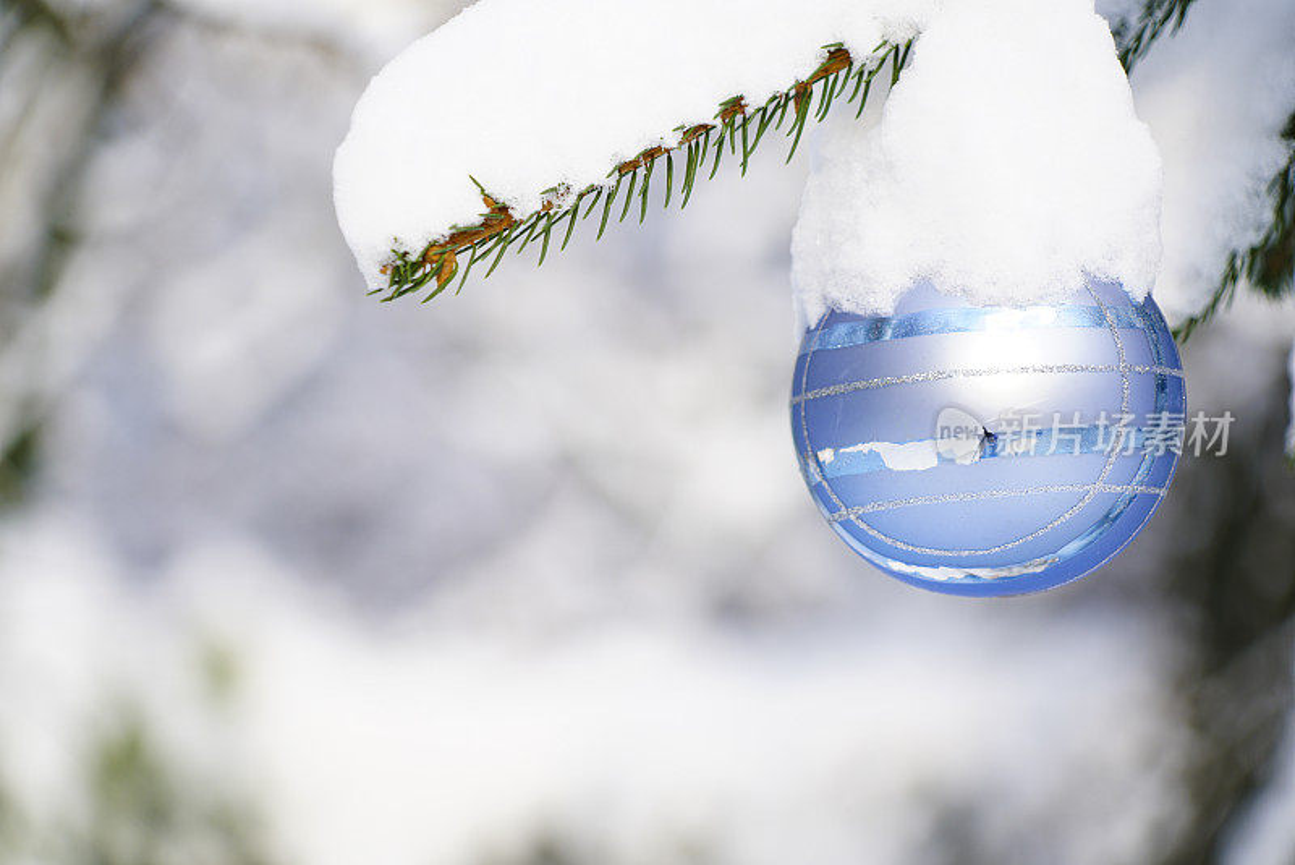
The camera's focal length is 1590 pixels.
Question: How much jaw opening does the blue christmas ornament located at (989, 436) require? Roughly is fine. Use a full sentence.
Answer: A gripper closing on the blue christmas ornament located at (989, 436) needs an opening of about 0.07m.

